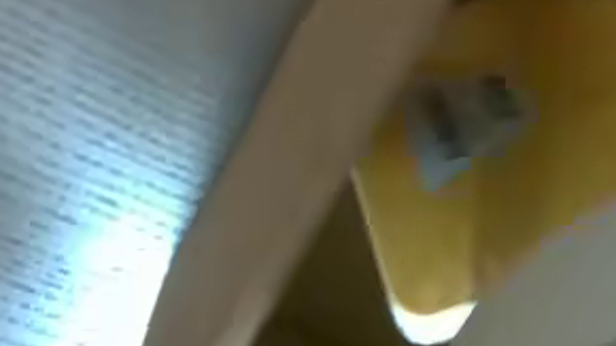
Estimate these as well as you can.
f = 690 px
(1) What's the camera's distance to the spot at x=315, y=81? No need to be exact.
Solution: approximately 12cm
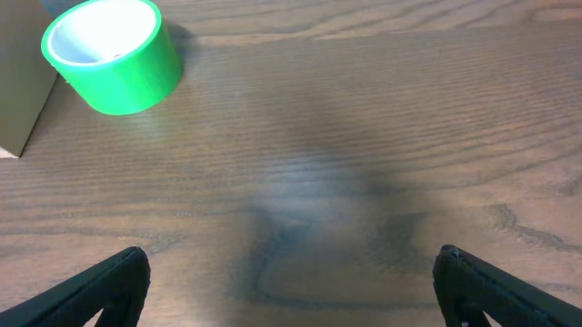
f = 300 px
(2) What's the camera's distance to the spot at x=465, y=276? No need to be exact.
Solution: approximately 8cm
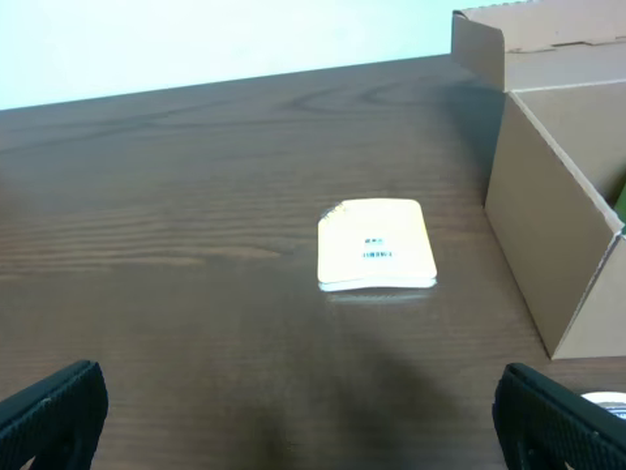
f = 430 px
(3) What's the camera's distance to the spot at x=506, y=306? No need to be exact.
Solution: approximately 27cm
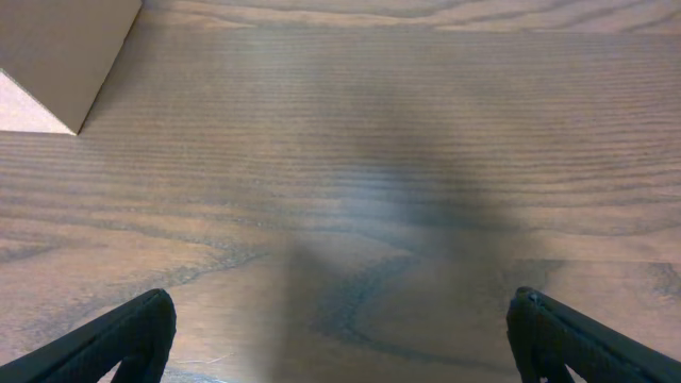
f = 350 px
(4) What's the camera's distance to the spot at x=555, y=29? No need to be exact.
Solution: approximately 26cm
